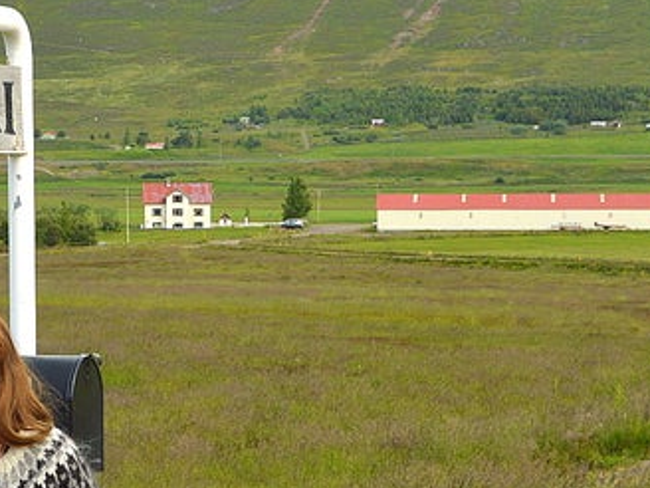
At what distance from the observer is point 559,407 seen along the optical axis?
23765 mm

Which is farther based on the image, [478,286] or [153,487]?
[478,286]

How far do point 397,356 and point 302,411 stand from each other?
981cm

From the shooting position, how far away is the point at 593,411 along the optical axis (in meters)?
22.7

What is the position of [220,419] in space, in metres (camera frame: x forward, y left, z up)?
(21.51, 1.21, -2.04)

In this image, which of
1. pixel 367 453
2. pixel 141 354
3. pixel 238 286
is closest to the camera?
pixel 367 453

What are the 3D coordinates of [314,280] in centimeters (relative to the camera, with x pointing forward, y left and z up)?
(6246, 38, -123)

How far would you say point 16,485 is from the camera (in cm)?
466

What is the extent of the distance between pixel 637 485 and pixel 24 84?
28.7 feet

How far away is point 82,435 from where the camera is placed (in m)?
6.04

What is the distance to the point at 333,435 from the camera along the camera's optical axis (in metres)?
20.3

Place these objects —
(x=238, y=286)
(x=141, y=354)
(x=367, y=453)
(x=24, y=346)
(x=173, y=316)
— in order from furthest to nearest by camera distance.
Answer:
(x=238, y=286) → (x=173, y=316) → (x=141, y=354) → (x=367, y=453) → (x=24, y=346)

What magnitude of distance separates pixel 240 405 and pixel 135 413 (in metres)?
1.73

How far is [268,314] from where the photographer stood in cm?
4447

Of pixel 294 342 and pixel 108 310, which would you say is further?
pixel 108 310

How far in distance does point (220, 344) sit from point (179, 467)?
55.5 ft

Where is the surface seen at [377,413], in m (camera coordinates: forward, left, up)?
(23.03, -0.64, -2.09)

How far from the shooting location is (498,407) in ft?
78.5

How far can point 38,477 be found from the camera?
4.66 meters

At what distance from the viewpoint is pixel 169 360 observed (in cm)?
3055

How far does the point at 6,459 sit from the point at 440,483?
9645 millimetres

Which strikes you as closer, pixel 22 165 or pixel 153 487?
pixel 22 165

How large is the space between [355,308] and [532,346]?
12154 mm
